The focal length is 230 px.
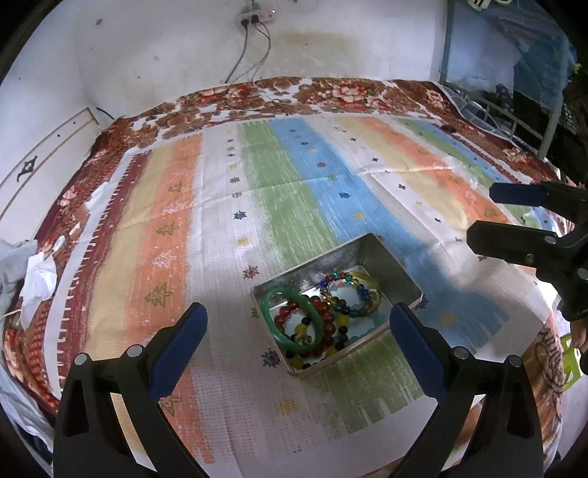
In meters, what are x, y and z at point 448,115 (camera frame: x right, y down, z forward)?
(0.818, -0.690, 0.876)

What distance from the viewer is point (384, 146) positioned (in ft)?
1.837

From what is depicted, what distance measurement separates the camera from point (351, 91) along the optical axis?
87.7cm

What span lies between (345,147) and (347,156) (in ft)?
0.185

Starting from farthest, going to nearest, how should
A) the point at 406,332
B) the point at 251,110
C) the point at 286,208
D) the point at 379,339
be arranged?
1. the point at 251,110
2. the point at 286,208
3. the point at 379,339
4. the point at 406,332

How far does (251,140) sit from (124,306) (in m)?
0.519

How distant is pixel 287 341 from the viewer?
0.181 meters

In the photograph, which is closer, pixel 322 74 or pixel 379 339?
pixel 379 339

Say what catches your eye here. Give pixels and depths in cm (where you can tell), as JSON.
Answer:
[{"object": "multicoloured bead bracelet", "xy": [349, 291]}, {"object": "green bangle", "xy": [290, 320]}, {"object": "tin", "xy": [382, 254], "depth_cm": 23.0}, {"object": "cloth", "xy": [323, 206], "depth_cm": 38.5}, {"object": "red bead bracelet", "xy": [323, 313]}]

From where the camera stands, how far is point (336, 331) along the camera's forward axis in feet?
0.745

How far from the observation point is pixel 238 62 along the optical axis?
828mm

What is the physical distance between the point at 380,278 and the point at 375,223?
0.435ft

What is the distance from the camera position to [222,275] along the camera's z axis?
0.949 ft

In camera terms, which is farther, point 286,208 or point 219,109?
point 219,109

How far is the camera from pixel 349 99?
0.871 metres

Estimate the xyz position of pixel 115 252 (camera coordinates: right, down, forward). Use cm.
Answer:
(-33.1, 1.7, 31.0)

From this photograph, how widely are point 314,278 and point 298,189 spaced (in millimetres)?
222

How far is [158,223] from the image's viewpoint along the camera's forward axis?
14.15 inches
